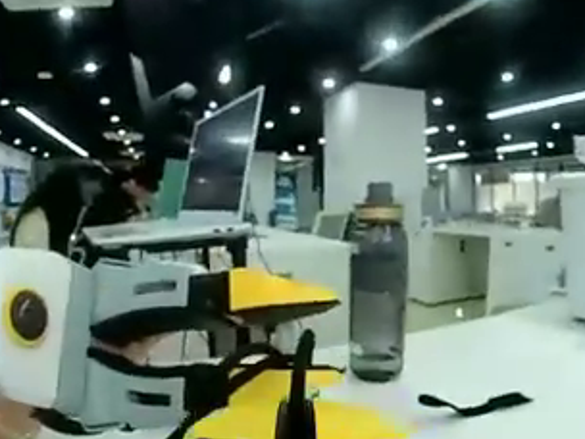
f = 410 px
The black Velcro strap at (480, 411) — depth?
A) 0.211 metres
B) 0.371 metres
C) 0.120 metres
B
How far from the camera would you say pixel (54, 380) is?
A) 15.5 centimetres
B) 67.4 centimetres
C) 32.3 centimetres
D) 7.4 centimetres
A
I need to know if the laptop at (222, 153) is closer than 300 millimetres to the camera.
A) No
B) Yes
A
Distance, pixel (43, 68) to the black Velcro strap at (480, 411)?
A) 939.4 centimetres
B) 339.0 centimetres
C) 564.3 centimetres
C
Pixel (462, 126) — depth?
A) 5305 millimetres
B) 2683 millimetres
A
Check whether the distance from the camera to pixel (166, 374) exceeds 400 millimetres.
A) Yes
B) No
B
